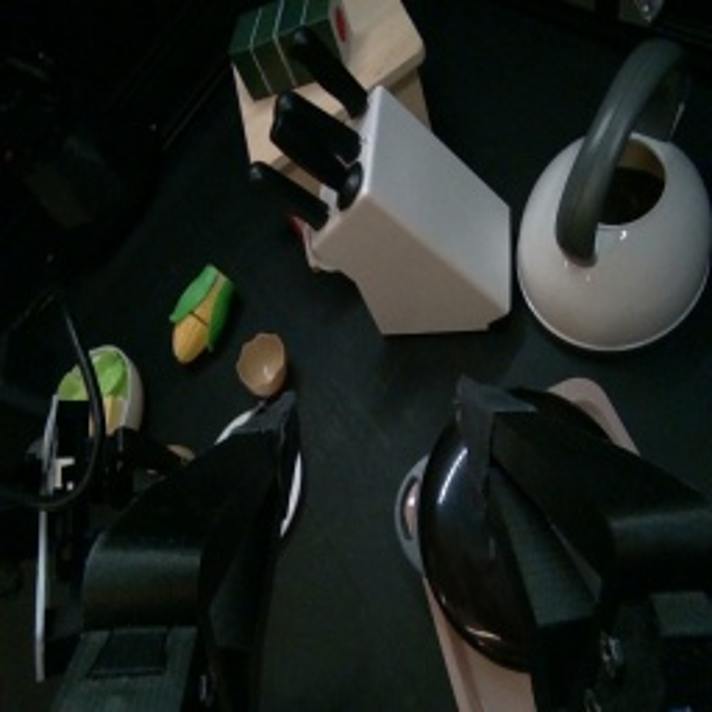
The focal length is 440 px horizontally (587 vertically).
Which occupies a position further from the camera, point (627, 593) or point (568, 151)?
point (568, 151)

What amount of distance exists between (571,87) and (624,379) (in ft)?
0.735

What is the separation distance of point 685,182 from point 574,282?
81 millimetres

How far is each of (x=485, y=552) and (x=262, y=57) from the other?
30.8cm

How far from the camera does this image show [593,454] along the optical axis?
0.091 metres

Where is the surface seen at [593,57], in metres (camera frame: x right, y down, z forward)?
(0.222, -0.210, 0.403)

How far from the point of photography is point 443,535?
25.2cm

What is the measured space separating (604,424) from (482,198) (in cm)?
15.1

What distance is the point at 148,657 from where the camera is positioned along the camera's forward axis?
0.068 meters

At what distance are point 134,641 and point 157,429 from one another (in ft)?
1.402

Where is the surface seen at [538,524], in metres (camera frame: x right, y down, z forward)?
(0.048, 0.033, 0.114)

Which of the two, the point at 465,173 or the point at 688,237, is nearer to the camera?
the point at 688,237

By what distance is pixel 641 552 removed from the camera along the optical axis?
0.070 meters

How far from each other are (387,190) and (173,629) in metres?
0.240

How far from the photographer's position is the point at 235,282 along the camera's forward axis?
48.7cm

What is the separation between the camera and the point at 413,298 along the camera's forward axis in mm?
339

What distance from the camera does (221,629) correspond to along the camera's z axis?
102mm

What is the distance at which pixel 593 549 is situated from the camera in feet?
0.248

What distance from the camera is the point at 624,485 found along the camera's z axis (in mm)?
80

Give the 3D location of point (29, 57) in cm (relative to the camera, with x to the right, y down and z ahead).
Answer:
(-38.7, -26.7, 51.3)

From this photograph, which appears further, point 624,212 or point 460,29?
point 460,29

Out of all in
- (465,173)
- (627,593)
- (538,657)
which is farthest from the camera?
(465,173)

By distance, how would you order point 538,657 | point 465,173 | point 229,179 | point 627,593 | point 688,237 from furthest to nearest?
1. point 229,179
2. point 465,173
3. point 688,237
4. point 538,657
5. point 627,593
